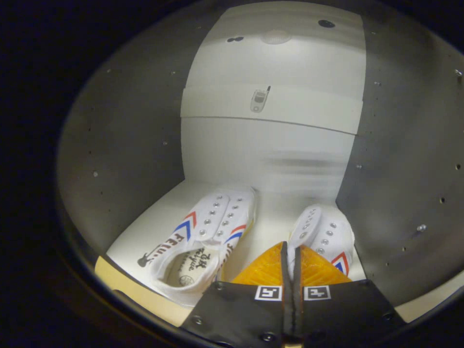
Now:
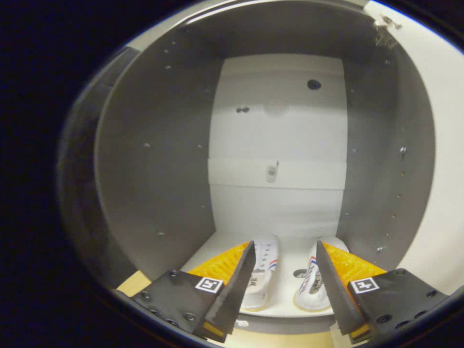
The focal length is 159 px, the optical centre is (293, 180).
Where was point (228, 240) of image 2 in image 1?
[194, 192]
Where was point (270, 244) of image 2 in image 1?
[241, 199]
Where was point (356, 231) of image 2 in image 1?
[369, 190]
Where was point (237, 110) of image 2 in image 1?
[229, 40]
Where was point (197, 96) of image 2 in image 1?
[189, 29]
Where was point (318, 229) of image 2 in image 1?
[315, 185]
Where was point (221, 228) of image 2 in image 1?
[190, 175]
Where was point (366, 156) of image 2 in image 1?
[393, 86]
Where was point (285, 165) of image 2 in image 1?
[278, 91]
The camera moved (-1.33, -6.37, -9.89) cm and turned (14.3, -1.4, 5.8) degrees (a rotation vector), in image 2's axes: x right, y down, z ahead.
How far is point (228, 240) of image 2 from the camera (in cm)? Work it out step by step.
Match in image 1: (194, 192)
Lens distortion: too large to triangulate
Estimated depth ~ 35.6 cm
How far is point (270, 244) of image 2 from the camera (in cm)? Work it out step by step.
Match in image 1: (241, 199)
Lens distortion: too large to triangulate
Estimated depth ~ 31.5 cm
